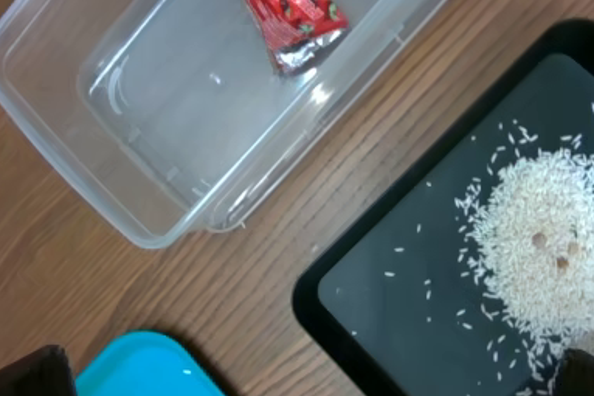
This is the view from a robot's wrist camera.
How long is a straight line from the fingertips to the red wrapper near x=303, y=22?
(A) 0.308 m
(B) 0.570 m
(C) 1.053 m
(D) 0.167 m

A

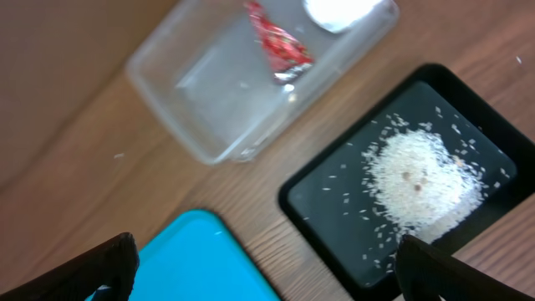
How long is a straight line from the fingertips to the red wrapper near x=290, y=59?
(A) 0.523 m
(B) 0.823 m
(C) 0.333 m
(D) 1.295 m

C

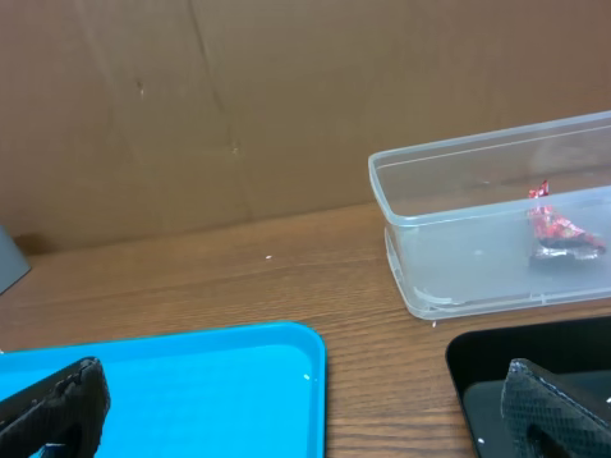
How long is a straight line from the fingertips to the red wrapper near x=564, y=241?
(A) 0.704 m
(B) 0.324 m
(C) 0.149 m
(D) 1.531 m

B

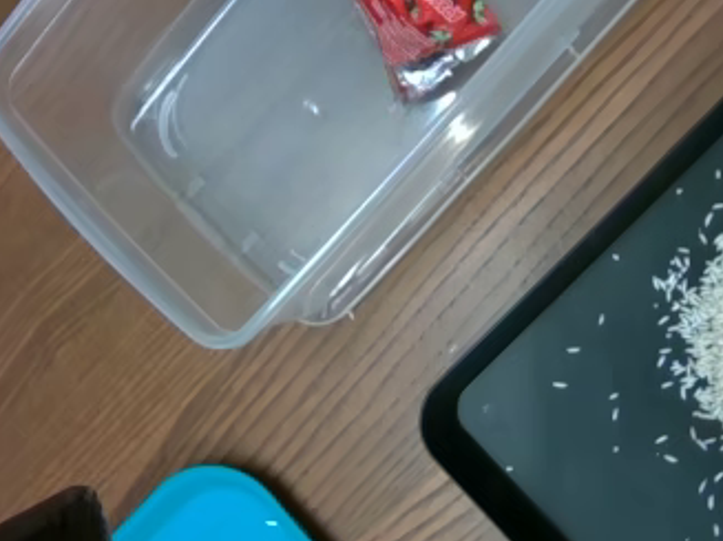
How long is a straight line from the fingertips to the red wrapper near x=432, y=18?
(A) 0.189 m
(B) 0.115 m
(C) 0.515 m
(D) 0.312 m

D

